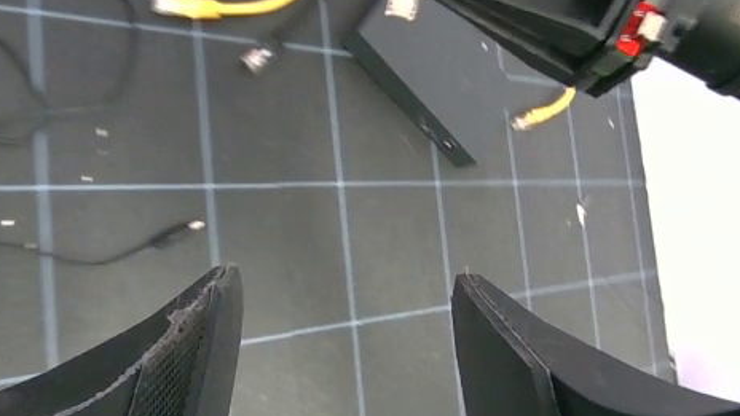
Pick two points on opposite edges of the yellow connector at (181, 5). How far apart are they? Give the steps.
Physical span ≈ 4.6 cm
Endpoints: (151, 4), (218, 7)
Span in pixels = √((218 − 151)² + (7 − 4)²) = 67 px
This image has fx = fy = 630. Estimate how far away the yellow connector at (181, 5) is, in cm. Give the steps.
Depth = focal length × physical span ÷ span in pixels = 630 × 4.6 ÷ 67 = 43.3 cm
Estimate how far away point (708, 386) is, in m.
0.776
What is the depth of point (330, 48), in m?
0.504
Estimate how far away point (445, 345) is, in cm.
53.6
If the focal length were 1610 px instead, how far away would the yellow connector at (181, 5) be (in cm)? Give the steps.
Depth = focal length × physical span ÷ span in pixels = 1610 × 4.6 ÷ 67 = 110.5 cm
